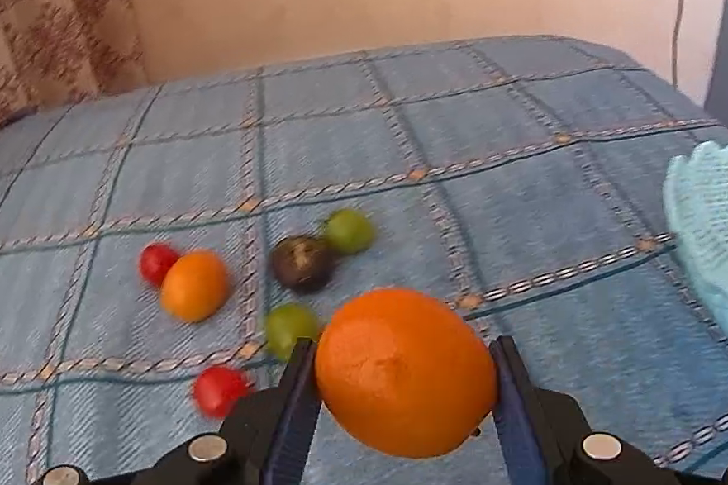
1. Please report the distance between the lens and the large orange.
9.8 centimeters
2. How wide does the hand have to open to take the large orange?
4.0 centimeters
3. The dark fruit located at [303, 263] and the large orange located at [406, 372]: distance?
19.2 centimeters
